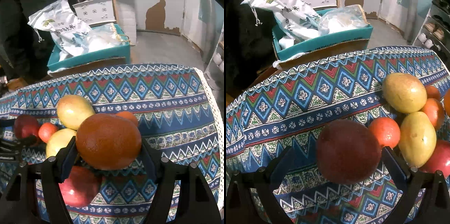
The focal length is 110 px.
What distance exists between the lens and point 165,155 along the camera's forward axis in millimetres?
166

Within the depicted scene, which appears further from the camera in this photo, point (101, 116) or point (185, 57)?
point (185, 57)

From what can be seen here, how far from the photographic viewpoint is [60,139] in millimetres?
150

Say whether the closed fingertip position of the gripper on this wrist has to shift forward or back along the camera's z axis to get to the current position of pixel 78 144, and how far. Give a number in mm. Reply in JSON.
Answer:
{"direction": "back", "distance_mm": 40}

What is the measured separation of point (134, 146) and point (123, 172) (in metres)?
0.111

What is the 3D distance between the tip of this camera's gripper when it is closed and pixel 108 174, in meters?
0.086

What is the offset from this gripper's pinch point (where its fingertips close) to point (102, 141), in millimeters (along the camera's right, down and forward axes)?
(-4, -13, -48)

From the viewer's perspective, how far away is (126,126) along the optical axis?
0.090 m

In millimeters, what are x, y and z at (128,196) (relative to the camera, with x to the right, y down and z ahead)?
(30, 147, 142)

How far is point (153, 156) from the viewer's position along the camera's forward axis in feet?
0.246

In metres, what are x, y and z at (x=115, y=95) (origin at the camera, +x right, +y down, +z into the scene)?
(0.008, -0.035, 0.232)

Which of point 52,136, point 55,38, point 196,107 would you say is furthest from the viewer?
point 55,38

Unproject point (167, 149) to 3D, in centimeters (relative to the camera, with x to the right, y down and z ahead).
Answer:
(10.4, 6.9, 17.0)

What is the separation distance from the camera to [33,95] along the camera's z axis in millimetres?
253

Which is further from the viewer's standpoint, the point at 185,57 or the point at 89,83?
the point at 185,57

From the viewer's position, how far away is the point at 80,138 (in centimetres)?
9.0

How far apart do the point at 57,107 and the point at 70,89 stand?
0.255ft

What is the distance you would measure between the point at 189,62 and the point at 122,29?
0.720m

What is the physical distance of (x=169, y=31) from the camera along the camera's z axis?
3.384ft

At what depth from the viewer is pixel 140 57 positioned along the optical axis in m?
0.832

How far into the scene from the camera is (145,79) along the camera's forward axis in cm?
23.0

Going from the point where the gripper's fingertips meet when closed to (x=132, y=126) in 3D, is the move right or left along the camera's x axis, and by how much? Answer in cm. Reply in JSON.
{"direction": "right", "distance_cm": 2.2}

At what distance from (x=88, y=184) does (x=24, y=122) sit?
169 millimetres

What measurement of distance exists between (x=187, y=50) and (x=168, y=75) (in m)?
1.180

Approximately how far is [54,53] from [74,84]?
1.086ft

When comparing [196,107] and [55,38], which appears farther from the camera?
[55,38]

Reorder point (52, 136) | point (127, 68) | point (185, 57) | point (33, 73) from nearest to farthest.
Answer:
point (52, 136)
point (127, 68)
point (33, 73)
point (185, 57)
